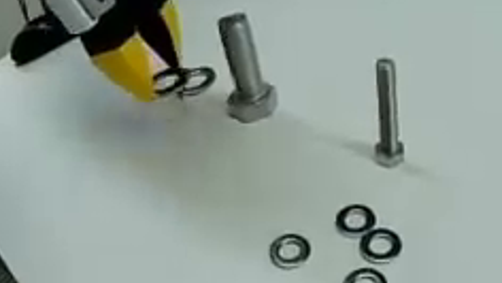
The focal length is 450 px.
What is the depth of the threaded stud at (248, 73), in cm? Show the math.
Physical size: about 7.1 cm
Endpoints: (241, 12), (254, 120)
Apparent size = sqrt((254 - 241)^2 + (120 - 12)^2) = 109 px
Distance = focal length * physical size / apparent size = 450 * 7.1 / 109 = 29.3 cm
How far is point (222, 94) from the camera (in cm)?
32.9
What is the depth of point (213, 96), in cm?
32.9
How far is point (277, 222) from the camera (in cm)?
22.9
